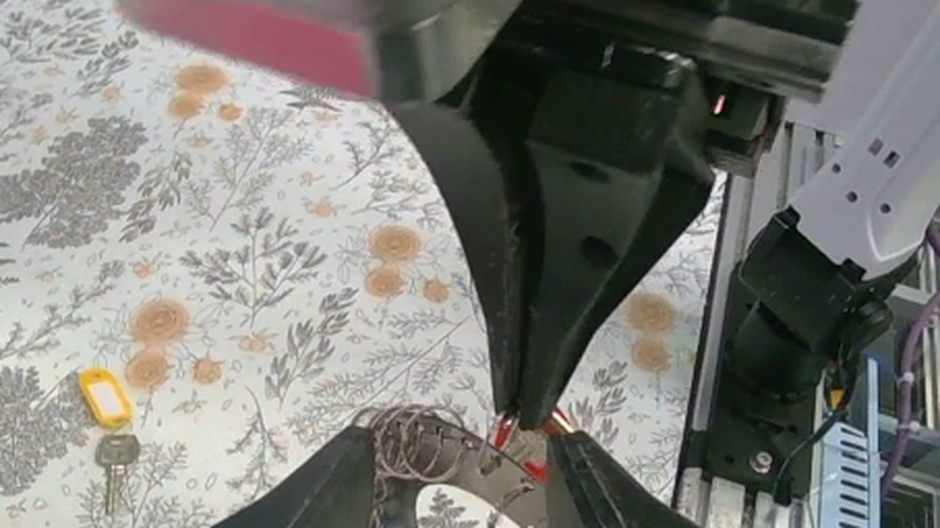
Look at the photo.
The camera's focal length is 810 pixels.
**Question:** Would you say the yellow tag located at [104, 392] is less than 83 centimetres from the gripper's fingertips?
**Answer:** Yes.

